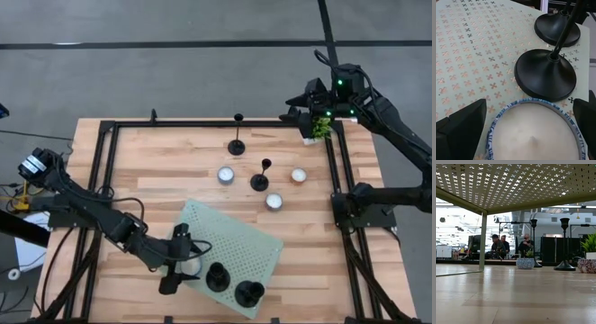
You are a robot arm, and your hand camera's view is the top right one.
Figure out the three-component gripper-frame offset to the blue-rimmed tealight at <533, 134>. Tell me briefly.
Go 0.1 cm right, 1.5 cm down and 1.2 cm back.

